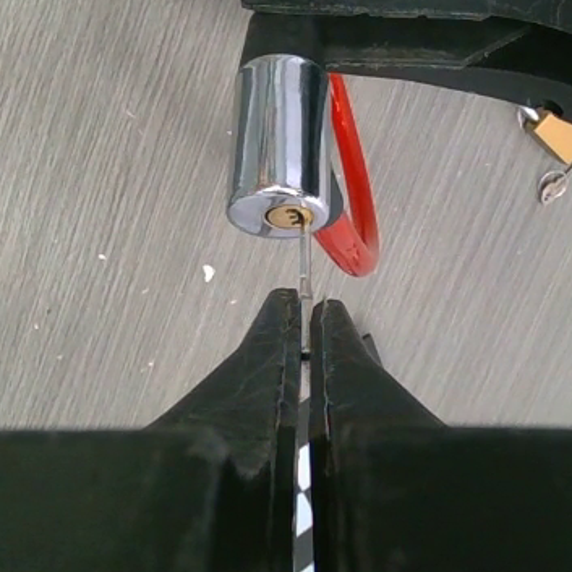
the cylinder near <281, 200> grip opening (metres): 0.023
